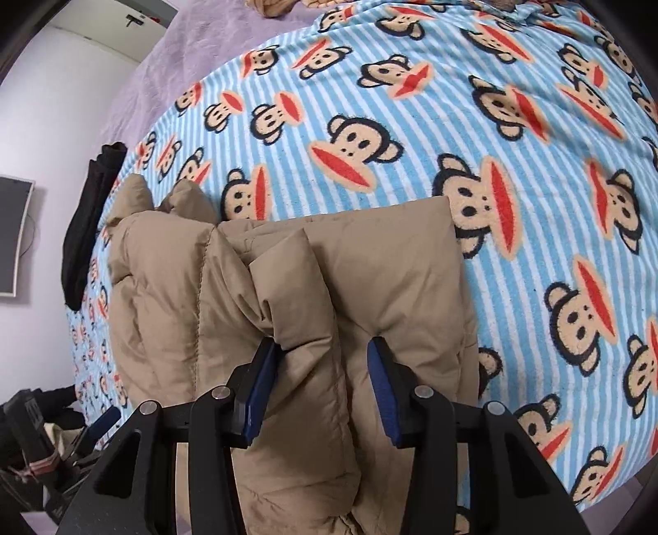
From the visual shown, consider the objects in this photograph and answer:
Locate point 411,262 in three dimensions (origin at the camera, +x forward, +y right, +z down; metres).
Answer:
(0.105, 0.038, -0.007)

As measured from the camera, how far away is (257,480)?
100 millimetres

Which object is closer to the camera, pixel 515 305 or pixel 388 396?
pixel 388 396

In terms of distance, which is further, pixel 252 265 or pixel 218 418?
pixel 252 265

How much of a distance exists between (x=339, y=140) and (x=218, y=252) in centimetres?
16.0

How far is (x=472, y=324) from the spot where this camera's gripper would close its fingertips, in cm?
9.4

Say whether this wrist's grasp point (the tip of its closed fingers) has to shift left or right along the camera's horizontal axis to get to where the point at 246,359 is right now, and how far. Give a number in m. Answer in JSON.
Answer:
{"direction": "left", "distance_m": 0.040}

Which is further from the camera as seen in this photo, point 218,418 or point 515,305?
point 515,305

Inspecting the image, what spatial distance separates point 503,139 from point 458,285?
155 mm

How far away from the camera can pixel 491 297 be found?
146 millimetres

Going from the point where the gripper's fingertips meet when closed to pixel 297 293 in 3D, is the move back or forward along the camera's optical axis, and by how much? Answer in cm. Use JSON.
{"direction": "back", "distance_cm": 2.3}

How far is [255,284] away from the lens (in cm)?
11.0

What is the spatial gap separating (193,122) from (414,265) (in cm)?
39.6

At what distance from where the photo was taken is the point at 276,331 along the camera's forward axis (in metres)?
0.105

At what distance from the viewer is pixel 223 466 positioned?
4.6cm

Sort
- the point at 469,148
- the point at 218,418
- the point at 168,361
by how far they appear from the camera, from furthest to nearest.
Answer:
the point at 469,148
the point at 168,361
the point at 218,418

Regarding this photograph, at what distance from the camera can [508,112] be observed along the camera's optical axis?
0.461 ft

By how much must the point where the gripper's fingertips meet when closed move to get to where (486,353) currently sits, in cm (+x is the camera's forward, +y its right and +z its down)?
(1.2, 11.1, 1.5)

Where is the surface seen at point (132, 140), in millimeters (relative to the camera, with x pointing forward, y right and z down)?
(421, -482, -350)

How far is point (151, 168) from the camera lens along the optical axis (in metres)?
0.337

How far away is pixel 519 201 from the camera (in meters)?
0.142

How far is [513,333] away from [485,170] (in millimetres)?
125

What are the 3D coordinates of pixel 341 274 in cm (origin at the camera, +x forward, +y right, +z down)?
(11.7, 0.8, -0.2)

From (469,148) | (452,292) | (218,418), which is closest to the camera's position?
(218,418)

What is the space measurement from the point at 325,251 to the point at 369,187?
101 millimetres

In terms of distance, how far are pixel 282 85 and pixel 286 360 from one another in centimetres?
31.9

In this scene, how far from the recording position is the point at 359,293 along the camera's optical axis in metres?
0.115
